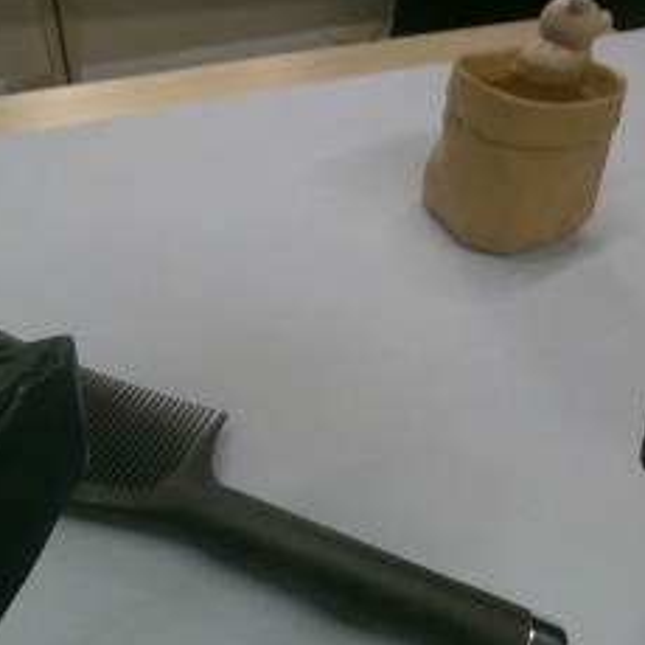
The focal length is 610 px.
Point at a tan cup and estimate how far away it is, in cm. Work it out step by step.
Pixel: (514, 166)
Endpoints: (444, 131), (601, 174)
Apparent span = sqrt((601 - 444)^2 + (174 - 131)^2) = 163 px
True span ≈ 7.5 cm
Distance from the camera = focal length * true span / apparent span = 610 * 7.5 / 163 = 28.1 cm
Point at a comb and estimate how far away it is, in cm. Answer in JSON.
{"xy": [152, 489], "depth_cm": 18.0}
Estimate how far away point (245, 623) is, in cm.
16.7
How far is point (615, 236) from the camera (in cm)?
32.0
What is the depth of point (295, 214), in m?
0.307
